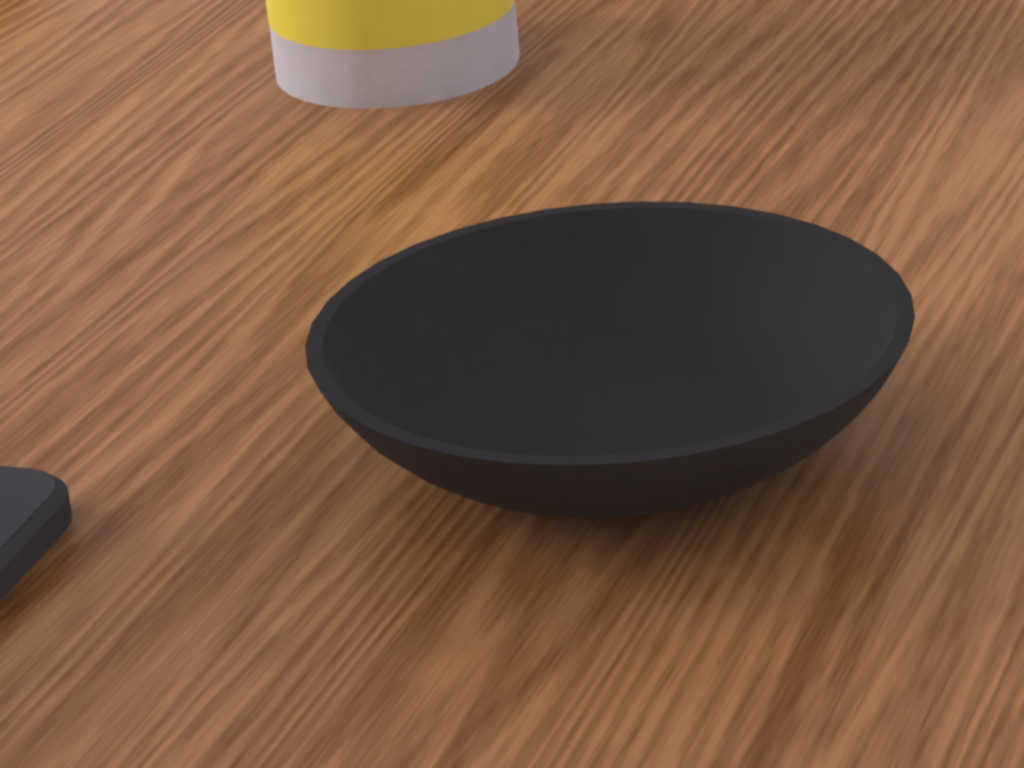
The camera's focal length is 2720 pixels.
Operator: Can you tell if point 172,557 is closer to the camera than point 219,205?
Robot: Yep
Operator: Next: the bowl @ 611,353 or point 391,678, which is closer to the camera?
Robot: Measured from the camera, the closer of the bowl @ 611,353 and point 391,678 is point 391,678.
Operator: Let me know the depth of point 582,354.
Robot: The camera sees point 582,354 at a depth of 51.6 cm.
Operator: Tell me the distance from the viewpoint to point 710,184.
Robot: Measured from the camera, point 710,184 is 59.8 cm away.
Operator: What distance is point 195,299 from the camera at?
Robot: Looking through the camera, point 195,299 is about 56.5 cm away.
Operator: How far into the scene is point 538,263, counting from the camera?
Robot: Point 538,263 lies at roughly 52.4 cm from the camera.
